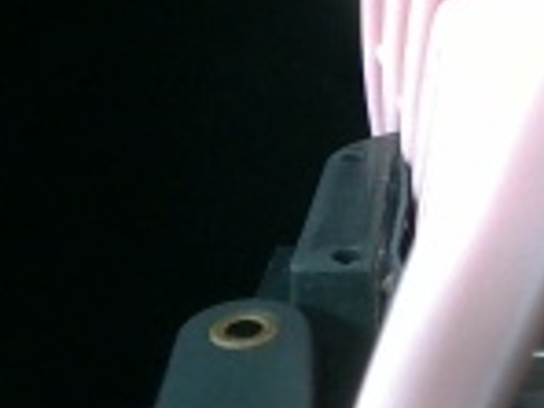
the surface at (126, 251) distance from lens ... 107.9 centimeters
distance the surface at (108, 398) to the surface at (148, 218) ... 24.2 centimeters
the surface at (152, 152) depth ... 106.6 centimeters
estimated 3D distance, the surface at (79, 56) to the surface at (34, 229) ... 21.4 centimeters
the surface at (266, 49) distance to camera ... 109.1 centimeters
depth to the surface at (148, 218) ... 108.0 centimeters
